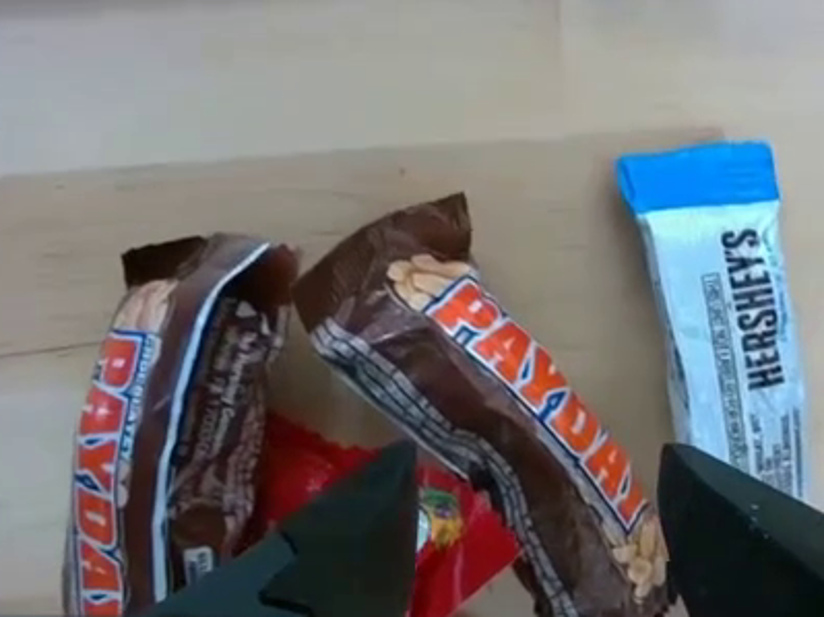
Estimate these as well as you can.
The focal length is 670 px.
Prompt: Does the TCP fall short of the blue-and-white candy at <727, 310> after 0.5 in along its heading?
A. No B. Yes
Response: B. Yes

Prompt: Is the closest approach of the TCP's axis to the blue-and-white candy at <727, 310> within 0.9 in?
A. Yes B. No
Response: B. No

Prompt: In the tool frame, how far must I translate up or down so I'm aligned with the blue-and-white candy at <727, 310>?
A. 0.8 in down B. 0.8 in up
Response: B. 0.8 in up

